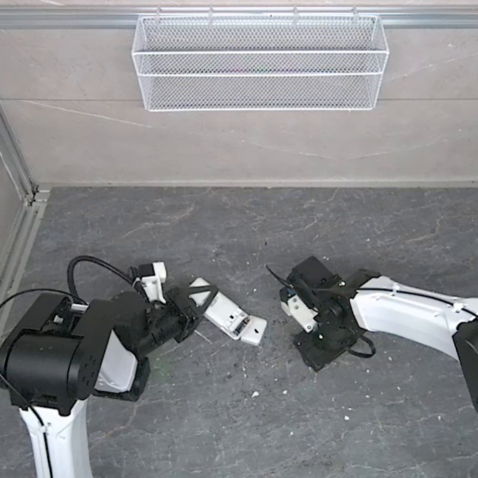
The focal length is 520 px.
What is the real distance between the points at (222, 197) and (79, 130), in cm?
34.8
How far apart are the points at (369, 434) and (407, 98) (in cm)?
66.2
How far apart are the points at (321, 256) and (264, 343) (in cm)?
24.0
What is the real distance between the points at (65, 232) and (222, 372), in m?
0.489
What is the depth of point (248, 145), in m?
1.179
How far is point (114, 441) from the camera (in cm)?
85.9
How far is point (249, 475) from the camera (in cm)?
82.7
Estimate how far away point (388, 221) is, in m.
1.164
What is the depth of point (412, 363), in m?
0.958
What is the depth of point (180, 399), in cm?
90.3
